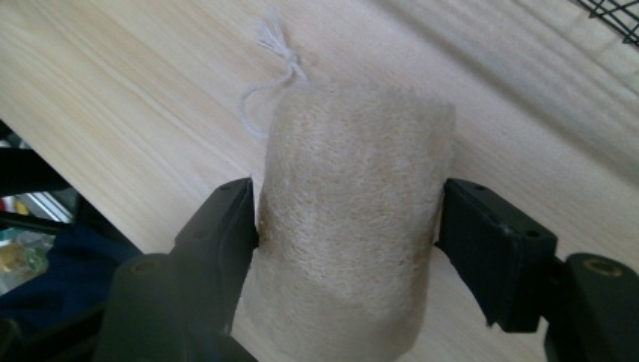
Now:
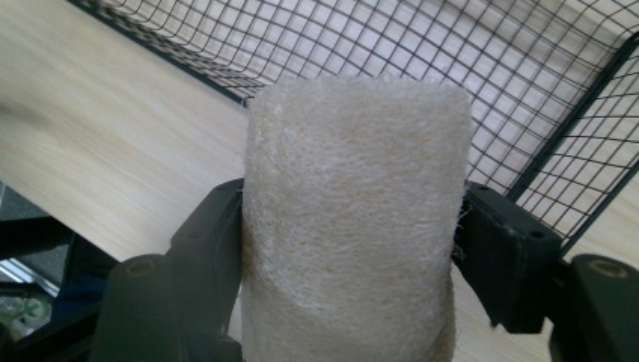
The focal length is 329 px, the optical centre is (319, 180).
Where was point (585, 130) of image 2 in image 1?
out of view
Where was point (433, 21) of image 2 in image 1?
out of view
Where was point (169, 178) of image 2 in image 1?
[180, 90]
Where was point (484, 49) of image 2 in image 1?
out of view
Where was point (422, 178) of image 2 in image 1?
moved
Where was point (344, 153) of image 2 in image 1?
moved
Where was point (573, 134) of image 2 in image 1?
out of view
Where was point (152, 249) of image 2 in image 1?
[149, 203]
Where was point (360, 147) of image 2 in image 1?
moved
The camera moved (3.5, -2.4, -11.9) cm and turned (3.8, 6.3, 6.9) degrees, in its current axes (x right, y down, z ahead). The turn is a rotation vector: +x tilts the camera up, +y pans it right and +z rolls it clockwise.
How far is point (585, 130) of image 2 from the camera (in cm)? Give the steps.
In image 1: out of view, so can't triangulate
Estimated depth ~ 21.1 cm
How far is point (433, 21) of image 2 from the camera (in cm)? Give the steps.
In image 1: out of view, so can't triangulate
Estimated depth ~ 21.9 cm
